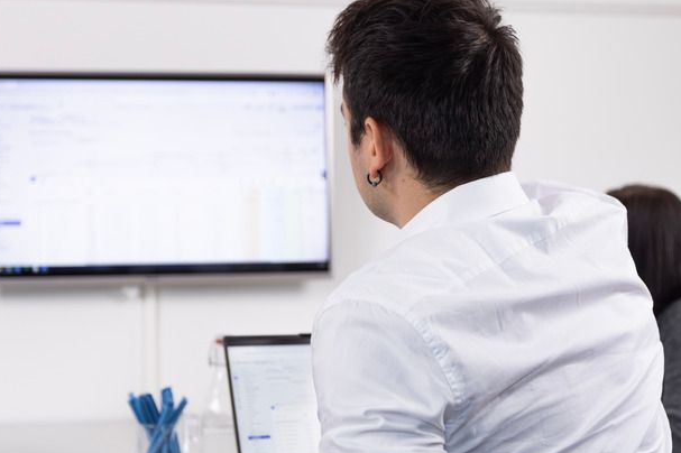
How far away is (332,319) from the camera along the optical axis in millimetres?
954

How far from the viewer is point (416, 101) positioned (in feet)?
3.61

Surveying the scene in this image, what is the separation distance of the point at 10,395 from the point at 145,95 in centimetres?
91

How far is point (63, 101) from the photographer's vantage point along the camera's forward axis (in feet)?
8.38

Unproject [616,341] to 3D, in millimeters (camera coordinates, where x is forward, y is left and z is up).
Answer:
(1050, -305, -127)

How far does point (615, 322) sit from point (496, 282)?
0.17 metres

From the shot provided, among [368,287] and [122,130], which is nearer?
[368,287]

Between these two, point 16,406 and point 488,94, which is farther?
point 16,406

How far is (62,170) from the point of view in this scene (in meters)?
2.55

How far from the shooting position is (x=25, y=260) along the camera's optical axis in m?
2.51

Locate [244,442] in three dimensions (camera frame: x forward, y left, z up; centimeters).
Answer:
(168, 17, -39)

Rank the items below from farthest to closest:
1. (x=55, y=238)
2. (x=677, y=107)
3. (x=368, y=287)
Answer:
(x=677, y=107), (x=55, y=238), (x=368, y=287)

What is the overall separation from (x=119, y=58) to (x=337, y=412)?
6.53 ft

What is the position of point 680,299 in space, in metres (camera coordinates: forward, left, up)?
(2.13, -0.76, -0.17)

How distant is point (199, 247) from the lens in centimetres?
261

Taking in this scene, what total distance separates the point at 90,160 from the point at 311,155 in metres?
0.61

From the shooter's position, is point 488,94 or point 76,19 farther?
point 76,19

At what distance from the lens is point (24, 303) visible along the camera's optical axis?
8.52ft

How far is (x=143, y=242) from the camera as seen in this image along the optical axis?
2578 mm

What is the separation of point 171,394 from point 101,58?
124cm

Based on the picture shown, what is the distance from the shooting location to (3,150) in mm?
2514

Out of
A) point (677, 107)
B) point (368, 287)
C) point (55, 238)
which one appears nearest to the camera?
point (368, 287)

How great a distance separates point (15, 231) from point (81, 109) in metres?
0.38
